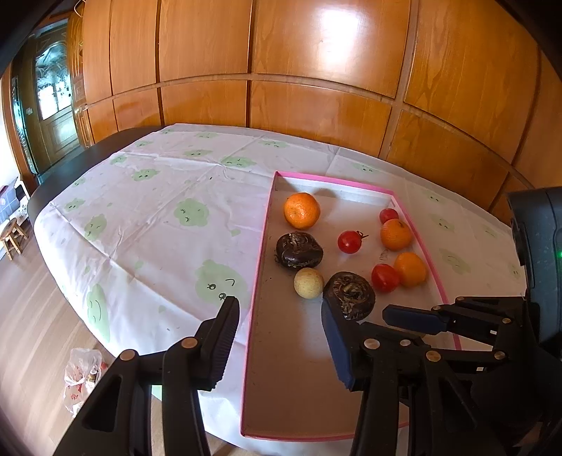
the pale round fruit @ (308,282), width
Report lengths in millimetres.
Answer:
27 millimetres
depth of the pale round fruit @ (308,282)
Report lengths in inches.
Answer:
7.0 inches
